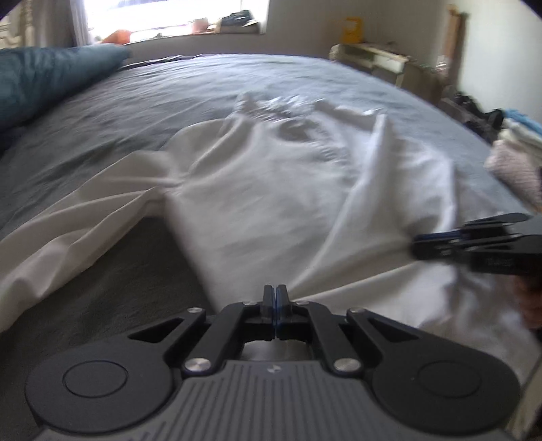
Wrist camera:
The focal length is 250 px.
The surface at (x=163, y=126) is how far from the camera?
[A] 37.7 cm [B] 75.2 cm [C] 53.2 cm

A

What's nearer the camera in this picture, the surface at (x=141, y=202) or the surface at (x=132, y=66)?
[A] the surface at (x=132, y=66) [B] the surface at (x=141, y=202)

B

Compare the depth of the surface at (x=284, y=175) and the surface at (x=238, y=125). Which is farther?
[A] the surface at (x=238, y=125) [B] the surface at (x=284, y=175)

A

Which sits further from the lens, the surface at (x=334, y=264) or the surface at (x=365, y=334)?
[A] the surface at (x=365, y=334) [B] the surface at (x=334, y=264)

B

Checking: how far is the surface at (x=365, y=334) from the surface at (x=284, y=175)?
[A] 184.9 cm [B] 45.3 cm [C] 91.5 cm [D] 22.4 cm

D

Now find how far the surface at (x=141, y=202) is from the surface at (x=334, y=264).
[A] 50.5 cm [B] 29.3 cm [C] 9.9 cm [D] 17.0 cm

D

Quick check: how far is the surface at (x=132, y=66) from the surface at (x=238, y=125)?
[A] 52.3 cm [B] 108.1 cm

B

